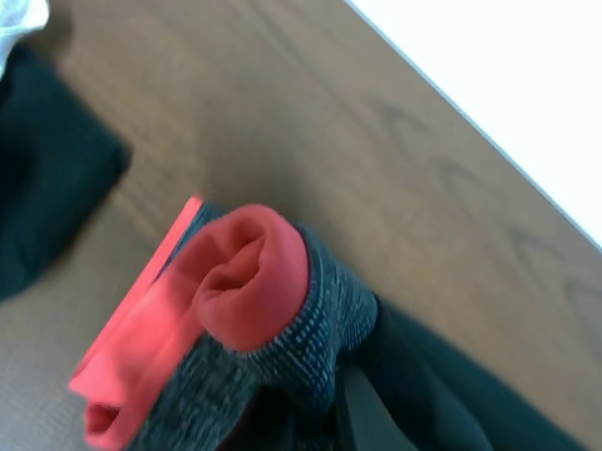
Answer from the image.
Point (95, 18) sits 30.5 cm from the camera.
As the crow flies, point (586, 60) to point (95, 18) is 42.2 cm.
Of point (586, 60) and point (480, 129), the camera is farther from point (480, 129).
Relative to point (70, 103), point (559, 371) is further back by 15.6 cm.
